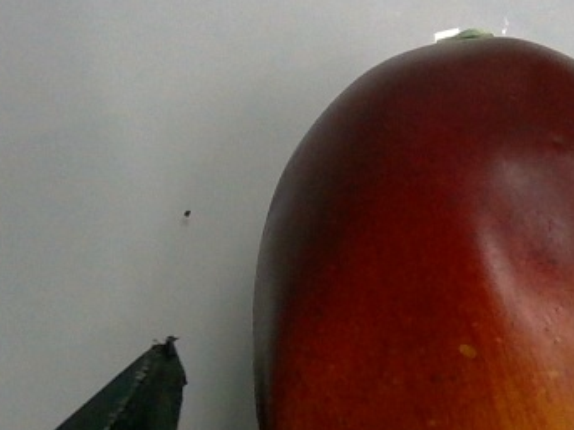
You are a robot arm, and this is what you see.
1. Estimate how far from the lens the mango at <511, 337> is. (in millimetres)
63
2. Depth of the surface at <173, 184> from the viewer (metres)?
0.127
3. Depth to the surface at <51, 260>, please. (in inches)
4.9
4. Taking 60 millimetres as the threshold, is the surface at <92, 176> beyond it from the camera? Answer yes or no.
Yes
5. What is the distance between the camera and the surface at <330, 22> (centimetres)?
13.5
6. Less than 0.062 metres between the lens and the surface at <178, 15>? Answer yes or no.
No
